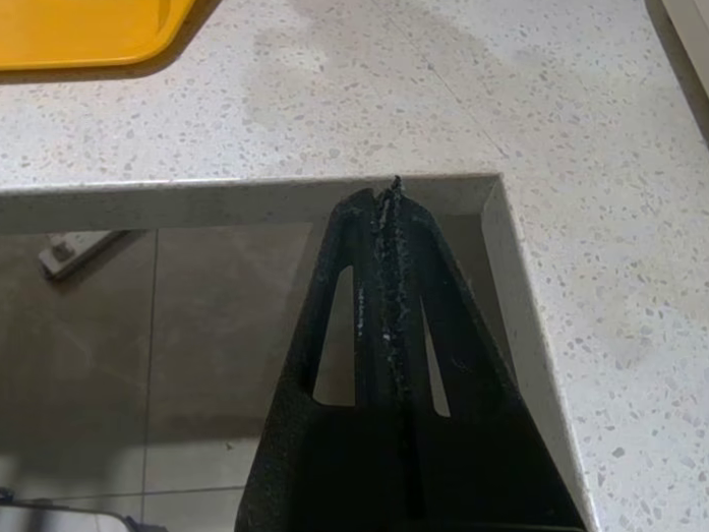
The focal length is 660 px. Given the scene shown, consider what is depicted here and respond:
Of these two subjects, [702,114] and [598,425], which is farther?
[702,114]

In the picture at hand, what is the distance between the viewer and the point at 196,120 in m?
0.30

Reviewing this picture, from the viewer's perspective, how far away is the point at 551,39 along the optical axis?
13.53 inches

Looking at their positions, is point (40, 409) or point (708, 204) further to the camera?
point (40, 409)

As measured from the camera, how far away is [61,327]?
1.18 meters

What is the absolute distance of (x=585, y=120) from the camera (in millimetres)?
325

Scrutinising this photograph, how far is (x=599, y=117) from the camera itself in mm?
326

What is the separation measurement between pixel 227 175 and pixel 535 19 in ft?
0.61

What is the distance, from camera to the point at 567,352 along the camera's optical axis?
0.886 ft

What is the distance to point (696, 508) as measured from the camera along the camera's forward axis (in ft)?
0.81

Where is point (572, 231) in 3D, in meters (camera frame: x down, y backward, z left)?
(-0.016, -0.296, -0.096)

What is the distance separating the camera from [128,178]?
11.30 inches

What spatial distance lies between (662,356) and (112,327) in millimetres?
1071

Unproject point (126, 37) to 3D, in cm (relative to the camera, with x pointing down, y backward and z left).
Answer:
(-11.9, -32.6, 11.9)

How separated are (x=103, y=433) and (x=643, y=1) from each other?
3.487ft

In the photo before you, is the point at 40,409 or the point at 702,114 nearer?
the point at 702,114

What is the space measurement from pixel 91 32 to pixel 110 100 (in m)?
0.05

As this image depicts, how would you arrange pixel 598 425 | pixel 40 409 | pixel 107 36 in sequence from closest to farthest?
pixel 598 425, pixel 107 36, pixel 40 409

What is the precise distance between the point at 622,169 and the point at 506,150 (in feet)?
0.18

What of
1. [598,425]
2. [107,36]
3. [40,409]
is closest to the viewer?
[598,425]

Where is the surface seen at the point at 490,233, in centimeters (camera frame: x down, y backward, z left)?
(-1.6, -31.5, -6.4)

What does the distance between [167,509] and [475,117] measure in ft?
3.21

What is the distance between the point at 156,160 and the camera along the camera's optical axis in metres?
0.29
